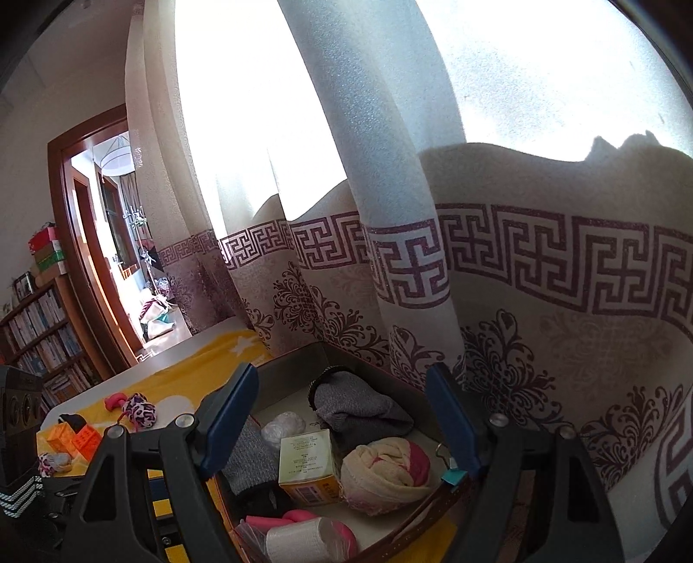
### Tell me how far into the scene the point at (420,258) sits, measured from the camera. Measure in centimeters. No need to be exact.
13 cm

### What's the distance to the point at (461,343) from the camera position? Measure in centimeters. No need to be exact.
16 cm

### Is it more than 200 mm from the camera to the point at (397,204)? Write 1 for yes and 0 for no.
0

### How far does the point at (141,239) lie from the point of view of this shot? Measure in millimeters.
3548 mm

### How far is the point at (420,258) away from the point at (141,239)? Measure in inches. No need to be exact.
195 in

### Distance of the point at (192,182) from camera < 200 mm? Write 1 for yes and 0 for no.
0

